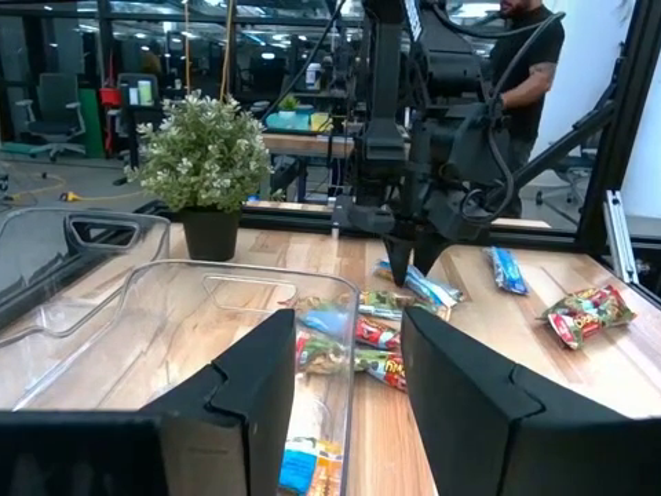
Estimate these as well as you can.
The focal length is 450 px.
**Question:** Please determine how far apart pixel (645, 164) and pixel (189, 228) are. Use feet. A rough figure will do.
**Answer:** about 12 ft

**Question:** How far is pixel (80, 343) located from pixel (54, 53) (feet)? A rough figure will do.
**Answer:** about 16 ft

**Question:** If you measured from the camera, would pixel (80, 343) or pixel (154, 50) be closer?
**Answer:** pixel (80, 343)

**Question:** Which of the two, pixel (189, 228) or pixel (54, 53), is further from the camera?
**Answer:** pixel (54, 53)

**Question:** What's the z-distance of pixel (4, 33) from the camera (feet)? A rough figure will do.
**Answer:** about 13 ft

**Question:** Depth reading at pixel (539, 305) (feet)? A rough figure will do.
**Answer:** about 2 ft

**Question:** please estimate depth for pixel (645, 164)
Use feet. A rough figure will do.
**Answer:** about 11 ft

